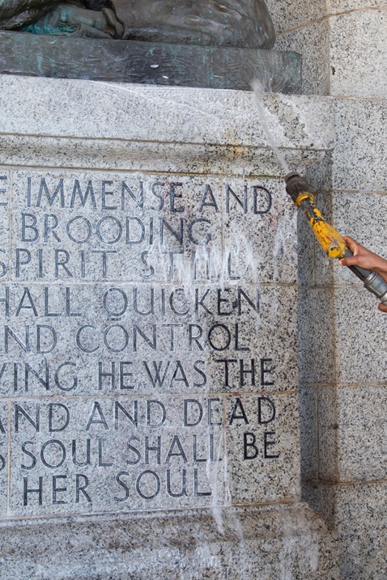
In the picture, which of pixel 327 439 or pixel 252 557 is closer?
pixel 252 557

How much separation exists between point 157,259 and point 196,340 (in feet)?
1.19

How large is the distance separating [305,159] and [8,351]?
4.80 feet

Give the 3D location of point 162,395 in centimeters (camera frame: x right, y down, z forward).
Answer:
(-12, 41, 445)

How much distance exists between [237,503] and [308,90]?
6.59ft

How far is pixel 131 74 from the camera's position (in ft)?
14.6

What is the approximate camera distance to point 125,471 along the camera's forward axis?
438 centimetres

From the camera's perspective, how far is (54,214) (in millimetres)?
4306

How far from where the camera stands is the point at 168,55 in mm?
4525

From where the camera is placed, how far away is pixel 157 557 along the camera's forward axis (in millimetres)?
4242

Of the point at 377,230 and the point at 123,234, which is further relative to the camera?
the point at 377,230

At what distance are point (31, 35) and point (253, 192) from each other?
3.60 ft

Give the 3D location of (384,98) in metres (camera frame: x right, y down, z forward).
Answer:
(0.90, -0.90, 5.26)

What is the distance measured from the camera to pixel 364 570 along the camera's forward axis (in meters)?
5.09

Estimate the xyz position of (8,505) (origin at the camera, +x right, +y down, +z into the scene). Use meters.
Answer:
(-0.68, 0.79, 4.20)

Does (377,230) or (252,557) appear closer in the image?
(252,557)

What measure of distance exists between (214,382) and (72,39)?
1.48 meters

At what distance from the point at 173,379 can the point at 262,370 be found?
384 mm

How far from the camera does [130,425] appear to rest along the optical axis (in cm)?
439

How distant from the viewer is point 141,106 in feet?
14.2

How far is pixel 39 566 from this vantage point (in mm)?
4093
